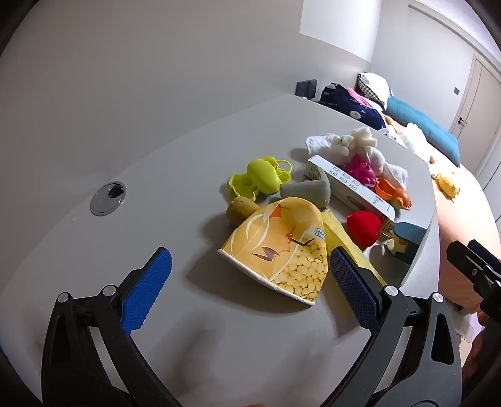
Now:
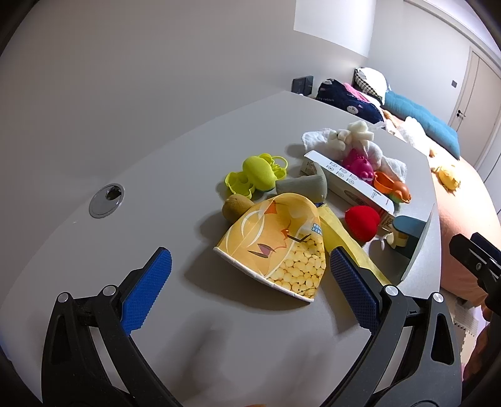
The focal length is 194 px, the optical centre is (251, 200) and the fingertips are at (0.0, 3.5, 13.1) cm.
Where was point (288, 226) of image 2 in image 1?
[292, 230]
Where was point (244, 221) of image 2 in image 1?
[249, 224]
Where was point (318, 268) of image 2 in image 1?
[320, 272]
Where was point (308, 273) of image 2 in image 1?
[310, 277]
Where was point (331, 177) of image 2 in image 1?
[334, 182]
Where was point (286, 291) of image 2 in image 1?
[288, 294]
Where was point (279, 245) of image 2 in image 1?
[283, 248]
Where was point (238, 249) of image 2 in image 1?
[243, 251]
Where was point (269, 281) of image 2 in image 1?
[272, 284]
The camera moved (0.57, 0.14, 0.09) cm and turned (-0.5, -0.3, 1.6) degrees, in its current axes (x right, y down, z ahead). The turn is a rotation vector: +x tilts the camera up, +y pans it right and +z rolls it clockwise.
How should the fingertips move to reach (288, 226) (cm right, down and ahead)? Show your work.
Same point in image 1: (292, 230)
Lens distortion: small
With the camera's turn undone = (292, 230) rotated by (0.5, 0.3, -1.6) degrees = (294, 227)
Disparity in x = 294 − 288 = 6 px, too small to triangulate
Depth ≈ 16.8 cm
Right of the camera = (x − centre x) × depth / focal length = (288 − 251) × 16.8 / 194 = 3.2 cm
Down from the camera = (y − centre y) × depth / focal length = (226 − 200) × 16.8 / 194 = 2.3 cm
From the fingertips = (right, down, depth) − fingertips = (3.2, 2.3, 16.8) − (0.0, 3.5, 13.1) = (3.2, -1.2, 3.7) cm
Would closing now pinch that exact spot? no
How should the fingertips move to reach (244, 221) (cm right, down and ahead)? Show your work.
Same point in image 1: (249, 224)
Lens distortion: small
With the camera's turn undone = (249, 224) rotated by (0.5, 0.3, -1.6) degrees = (251, 222)
Disparity in x = 251 − 244 = 7 px, too small to triangulate
Depth ≈ 16.6 cm
Right of the camera = (x − centre x) × depth / focal length = (244 − 251) × 16.6 / 194 = -0.6 cm
Down from the camera = (y − centre y) × depth / focal length = (221 − 200) × 16.6 / 194 = 1.8 cm
From the fingertips = (right, down, depth) − fingertips = (-0.6, 1.8, 16.6) − (0.0, 3.5, 13.1) = (-0.6, -1.7, 3.5) cm
Would closing now pinch that exact spot? no
